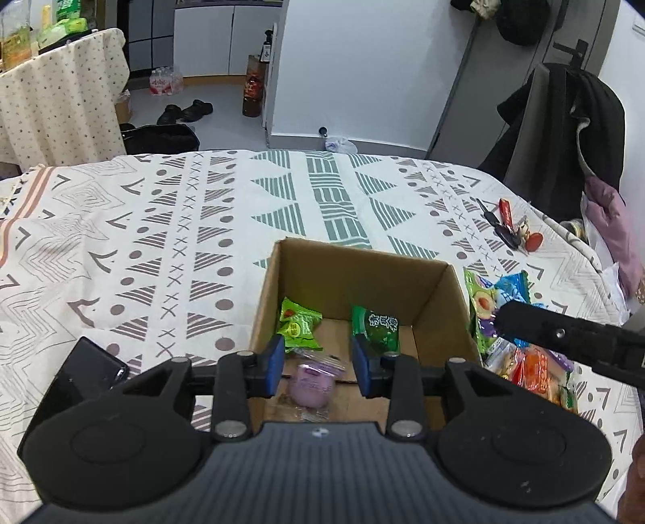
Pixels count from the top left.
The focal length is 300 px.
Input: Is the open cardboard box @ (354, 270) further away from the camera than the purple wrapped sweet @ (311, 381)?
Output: Yes.
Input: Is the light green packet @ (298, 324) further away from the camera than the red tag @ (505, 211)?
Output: No.
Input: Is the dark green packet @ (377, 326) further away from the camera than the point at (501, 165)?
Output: No.
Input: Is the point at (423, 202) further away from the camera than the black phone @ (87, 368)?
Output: Yes.
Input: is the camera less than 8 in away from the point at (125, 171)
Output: No.
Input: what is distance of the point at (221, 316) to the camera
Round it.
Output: It's about 29 cm away.
